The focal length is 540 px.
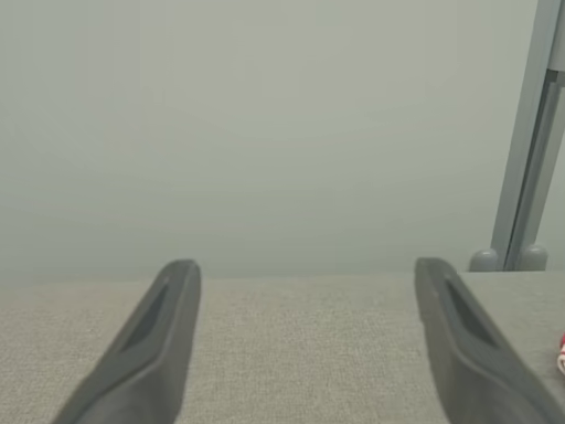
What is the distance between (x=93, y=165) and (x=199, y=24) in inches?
8.32

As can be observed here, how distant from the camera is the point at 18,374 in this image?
33.8cm

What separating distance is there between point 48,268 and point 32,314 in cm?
33.2

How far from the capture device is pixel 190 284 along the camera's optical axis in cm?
9.8

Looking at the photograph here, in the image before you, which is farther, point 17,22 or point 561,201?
point 561,201

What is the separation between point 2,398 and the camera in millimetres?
319

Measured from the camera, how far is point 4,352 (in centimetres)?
36.2

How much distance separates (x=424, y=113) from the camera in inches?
26.38

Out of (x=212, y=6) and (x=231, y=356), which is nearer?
(x=231, y=356)

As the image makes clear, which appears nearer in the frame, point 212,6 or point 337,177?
point 212,6

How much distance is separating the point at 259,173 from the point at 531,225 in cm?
39.4

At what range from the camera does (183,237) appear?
28.34 inches

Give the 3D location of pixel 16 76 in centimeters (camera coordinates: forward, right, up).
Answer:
(62.8, -29.6, 15.1)

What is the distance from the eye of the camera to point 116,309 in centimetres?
41.5

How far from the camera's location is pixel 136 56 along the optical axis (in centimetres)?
62.8

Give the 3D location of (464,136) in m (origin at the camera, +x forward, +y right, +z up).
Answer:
(0.685, 0.232, 0.096)

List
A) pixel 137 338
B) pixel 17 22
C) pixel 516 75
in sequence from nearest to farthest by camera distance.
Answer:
pixel 137 338
pixel 17 22
pixel 516 75

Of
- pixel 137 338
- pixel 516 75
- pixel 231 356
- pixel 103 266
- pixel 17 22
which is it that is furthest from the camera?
pixel 103 266

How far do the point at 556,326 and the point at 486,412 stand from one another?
0.345 metres

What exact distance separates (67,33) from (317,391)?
1.622ft

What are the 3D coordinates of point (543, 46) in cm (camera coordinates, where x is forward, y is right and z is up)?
(64.8, 31.8, 20.1)

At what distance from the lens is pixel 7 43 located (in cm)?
61.3

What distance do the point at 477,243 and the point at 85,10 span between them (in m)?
0.573
